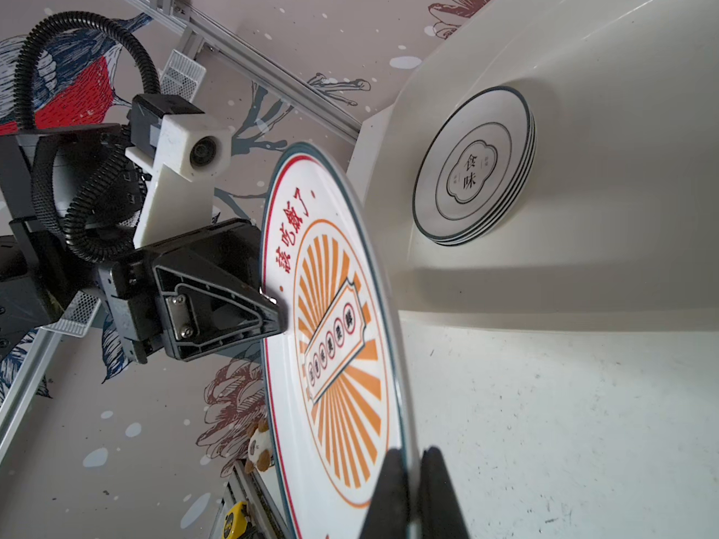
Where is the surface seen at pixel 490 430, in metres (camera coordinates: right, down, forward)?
(0.119, 0.134, 0.321)

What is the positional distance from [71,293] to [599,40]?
0.508m

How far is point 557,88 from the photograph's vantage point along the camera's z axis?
362 millimetres

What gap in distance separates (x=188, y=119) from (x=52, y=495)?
755mm

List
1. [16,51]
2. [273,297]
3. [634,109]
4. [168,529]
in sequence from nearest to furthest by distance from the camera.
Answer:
[273,297] < [634,109] < [16,51] < [168,529]

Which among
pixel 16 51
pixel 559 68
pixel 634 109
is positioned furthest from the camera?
pixel 16 51

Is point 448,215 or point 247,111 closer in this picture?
point 448,215

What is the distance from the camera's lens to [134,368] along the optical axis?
74.2cm

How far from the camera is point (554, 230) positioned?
319 millimetres

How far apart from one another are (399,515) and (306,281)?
0.401ft

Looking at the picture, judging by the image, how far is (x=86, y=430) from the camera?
2.353 ft

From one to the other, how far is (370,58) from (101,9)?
0.465 meters

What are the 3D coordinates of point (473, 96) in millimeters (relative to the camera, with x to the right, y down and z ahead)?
(143, -200, 431)

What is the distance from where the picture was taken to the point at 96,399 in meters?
0.720

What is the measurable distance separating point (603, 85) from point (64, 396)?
2.915 feet

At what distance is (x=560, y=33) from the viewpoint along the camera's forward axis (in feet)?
1.161

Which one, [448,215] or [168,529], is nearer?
[448,215]

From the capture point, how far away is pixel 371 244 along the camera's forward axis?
0.309ft

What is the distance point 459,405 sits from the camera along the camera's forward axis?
36.0 cm

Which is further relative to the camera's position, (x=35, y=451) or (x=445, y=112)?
(x=35, y=451)

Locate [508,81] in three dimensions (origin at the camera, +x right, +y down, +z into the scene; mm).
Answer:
(184, -217, 424)

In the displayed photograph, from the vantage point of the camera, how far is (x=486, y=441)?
0.322 metres

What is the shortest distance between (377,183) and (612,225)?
294 millimetres
